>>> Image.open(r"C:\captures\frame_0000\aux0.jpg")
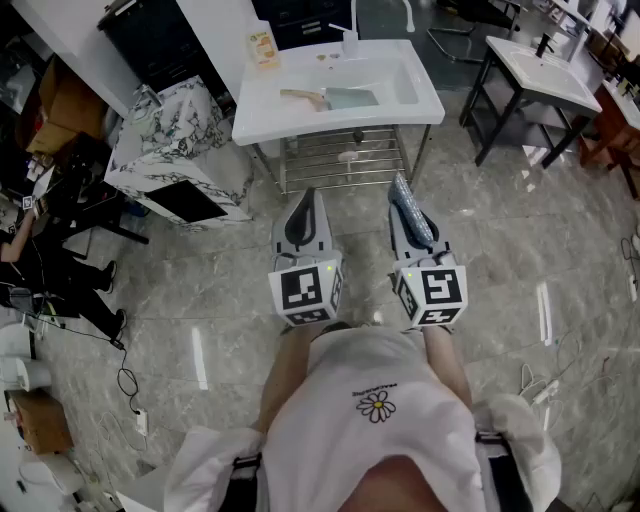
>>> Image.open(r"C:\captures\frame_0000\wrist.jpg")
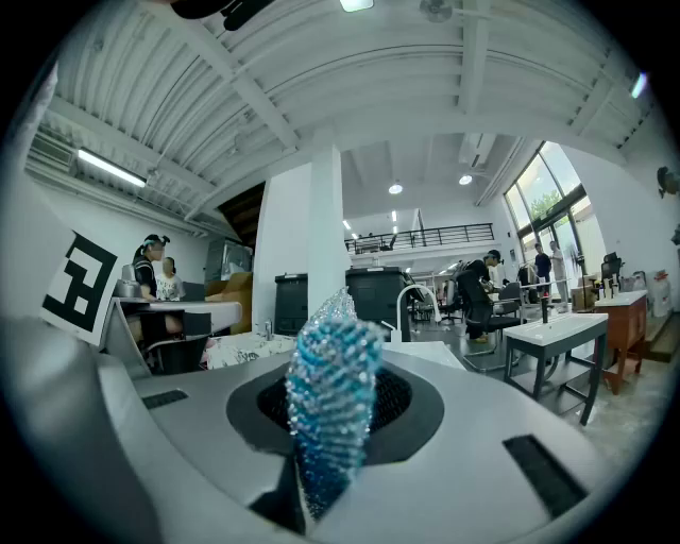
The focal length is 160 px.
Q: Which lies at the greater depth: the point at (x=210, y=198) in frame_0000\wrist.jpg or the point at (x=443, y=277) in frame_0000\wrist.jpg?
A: The point at (x=443, y=277) in frame_0000\wrist.jpg.
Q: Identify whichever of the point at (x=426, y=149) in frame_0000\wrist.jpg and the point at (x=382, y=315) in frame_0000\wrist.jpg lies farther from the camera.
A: The point at (x=426, y=149) in frame_0000\wrist.jpg.
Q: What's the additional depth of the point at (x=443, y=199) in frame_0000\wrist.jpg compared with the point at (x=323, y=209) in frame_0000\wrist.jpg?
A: 3.68 m.
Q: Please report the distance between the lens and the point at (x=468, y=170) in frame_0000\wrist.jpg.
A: 3.76 m.
